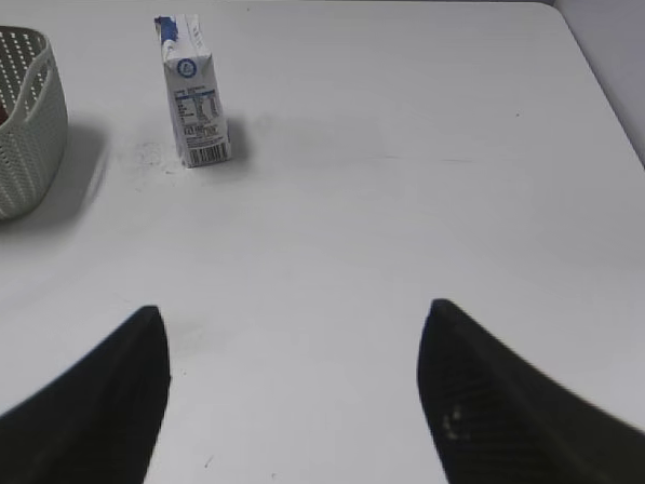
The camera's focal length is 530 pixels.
Is the separation between the basket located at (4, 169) and the tool tip below 0.5 metres? Answer yes or no. yes
